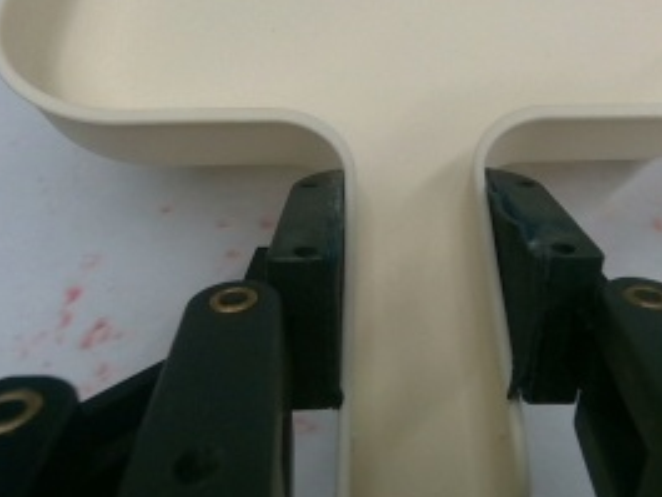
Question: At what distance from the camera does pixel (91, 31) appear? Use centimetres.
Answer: 13.1

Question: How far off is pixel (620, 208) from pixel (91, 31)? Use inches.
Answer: 5.4

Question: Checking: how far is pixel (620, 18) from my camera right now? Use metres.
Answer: 0.121

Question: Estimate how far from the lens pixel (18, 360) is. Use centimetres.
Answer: 15.0

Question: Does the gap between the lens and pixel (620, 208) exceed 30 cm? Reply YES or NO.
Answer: NO

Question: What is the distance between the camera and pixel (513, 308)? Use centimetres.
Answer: 7.8

